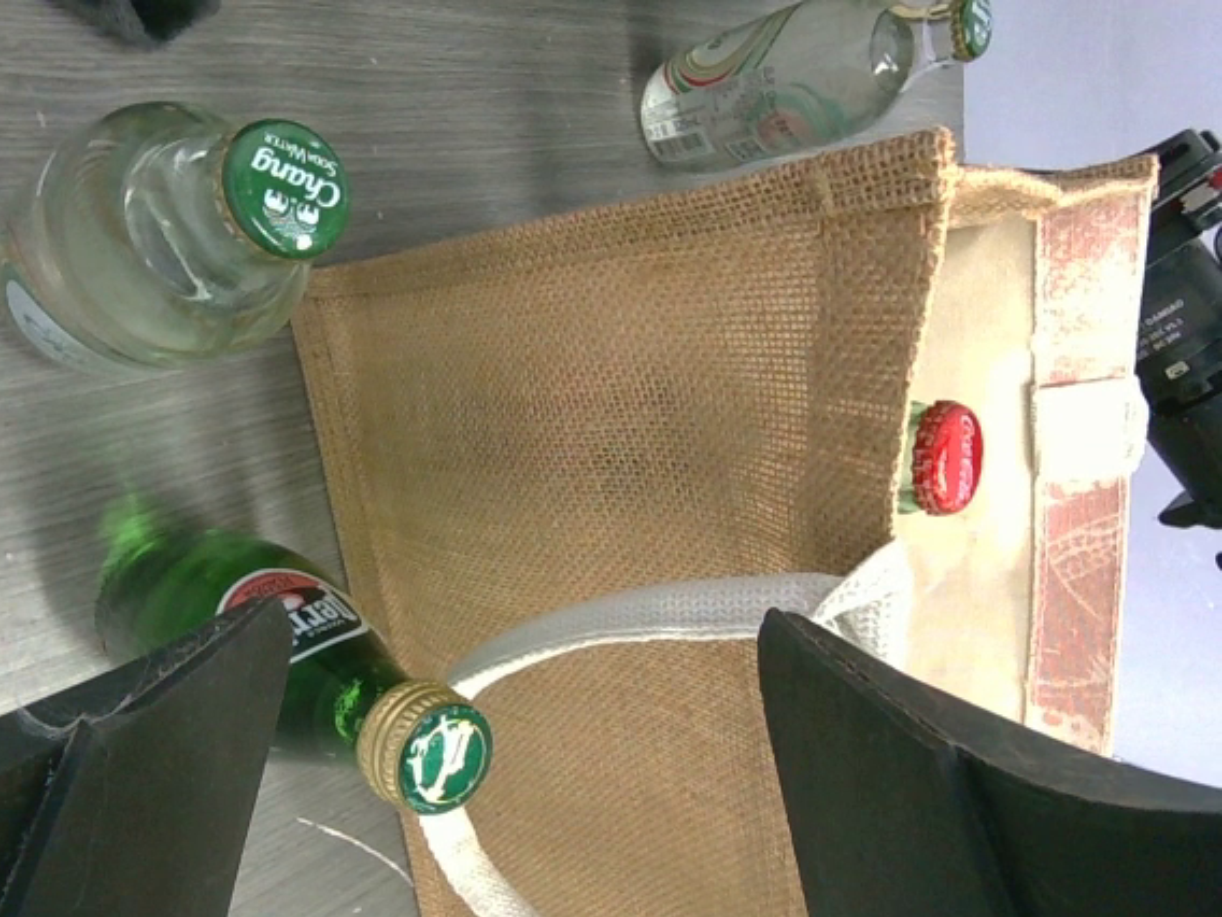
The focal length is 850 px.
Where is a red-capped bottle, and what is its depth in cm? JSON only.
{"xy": [945, 457], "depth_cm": 19.6}
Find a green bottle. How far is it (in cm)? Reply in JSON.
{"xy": [190, 580], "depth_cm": 24.9}
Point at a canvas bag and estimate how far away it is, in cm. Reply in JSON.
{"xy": [663, 410], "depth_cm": 22.8}
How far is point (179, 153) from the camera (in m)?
0.175
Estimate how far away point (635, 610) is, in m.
0.203
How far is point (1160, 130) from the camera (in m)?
0.653
